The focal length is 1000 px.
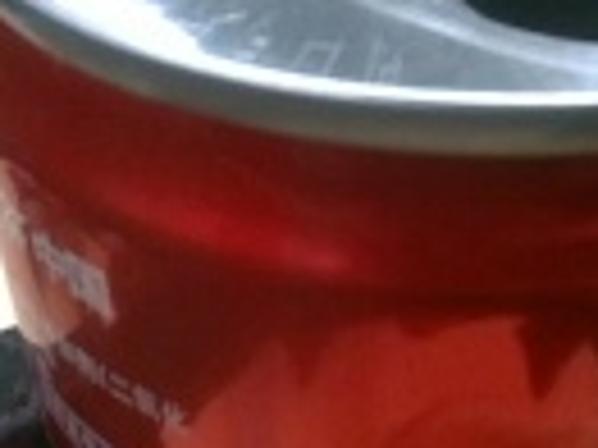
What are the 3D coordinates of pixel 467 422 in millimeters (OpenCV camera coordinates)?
(9, 11, 54)

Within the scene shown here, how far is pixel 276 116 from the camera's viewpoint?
0.154ft

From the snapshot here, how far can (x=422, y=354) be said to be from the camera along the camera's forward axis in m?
0.052

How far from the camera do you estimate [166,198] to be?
5.0cm

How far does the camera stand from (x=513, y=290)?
50 mm

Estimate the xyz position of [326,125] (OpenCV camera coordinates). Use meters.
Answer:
(0.001, -0.004, 0.047)

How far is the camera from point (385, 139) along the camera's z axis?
1.83 inches

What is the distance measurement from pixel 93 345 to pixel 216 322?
0.010m

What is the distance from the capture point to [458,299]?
50 mm

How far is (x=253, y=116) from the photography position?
4.7 cm

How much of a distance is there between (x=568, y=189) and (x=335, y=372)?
15mm

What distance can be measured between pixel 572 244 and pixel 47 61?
2.9cm

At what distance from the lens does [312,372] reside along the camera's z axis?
53mm

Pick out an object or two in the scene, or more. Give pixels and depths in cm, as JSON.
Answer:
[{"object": "red can", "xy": [426, 381], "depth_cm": 5.3}]
